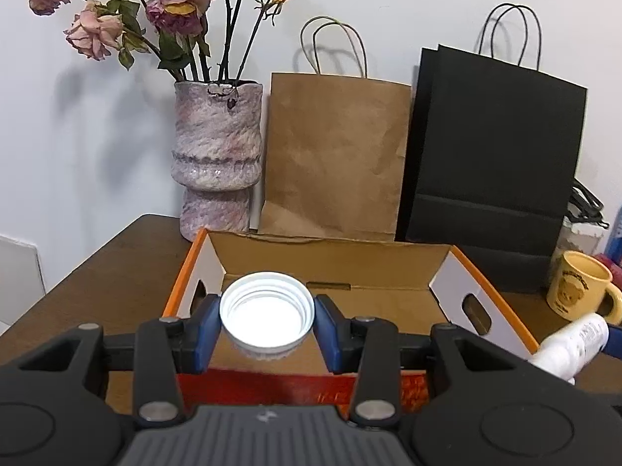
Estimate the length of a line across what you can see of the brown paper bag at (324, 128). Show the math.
Actual size ≈ 20.5 cm
Edges: (267, 122), (406, 137)
Size in pixels = √((406 − 267)² + (137 − 122)²) = 140 px
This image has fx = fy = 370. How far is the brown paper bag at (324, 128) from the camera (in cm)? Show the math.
Distance from the camera = focal length × actual size ÷ size in pixels = 370 × 20.5 ÷ 140 = 54.2 cm
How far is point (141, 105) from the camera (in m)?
0.612
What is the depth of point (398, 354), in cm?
8.2
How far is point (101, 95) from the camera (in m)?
0.619
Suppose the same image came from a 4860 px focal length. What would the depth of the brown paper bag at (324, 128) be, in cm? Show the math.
Distance from the camera = focal length × actual size ÷ size in pixels = 4860 × 20.5 ÷ 140 = 711.6 cm
